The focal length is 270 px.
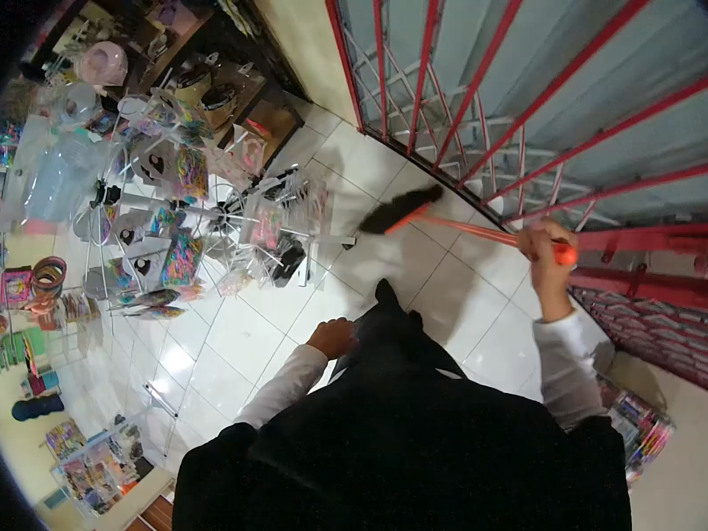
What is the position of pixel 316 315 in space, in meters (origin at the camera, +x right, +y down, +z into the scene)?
(-0.179, 0.234, 1.273)

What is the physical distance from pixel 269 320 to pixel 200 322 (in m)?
0.479

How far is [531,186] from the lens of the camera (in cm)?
87.5

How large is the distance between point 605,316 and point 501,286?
677 mm

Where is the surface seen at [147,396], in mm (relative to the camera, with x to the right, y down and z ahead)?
(-1606, 957, 1435)

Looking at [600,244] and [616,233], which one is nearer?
[616,233]

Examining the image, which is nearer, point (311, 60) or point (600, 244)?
point (600, 244)

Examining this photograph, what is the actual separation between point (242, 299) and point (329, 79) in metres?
1.091

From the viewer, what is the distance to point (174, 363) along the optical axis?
56.89 inches

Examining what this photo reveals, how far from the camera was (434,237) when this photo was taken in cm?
117.0

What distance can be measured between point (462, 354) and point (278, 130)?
4.627ft

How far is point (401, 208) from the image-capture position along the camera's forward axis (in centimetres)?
118.5

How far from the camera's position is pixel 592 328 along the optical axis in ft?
3.459

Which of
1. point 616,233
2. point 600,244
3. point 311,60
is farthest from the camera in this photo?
point 311,60

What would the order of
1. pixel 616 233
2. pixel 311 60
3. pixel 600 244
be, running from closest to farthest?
pixel 616 233 → pixel 600 244 → pixel 311 60

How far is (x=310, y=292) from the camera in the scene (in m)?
1.276

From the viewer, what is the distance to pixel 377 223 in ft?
3.929

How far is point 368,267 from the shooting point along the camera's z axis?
48.03 inches

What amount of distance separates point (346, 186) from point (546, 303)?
43.09 inches

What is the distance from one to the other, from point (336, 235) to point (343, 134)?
0.503 meters

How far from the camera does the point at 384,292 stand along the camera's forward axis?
1.236 meters

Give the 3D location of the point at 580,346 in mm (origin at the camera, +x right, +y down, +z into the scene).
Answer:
(289, 103, 248)
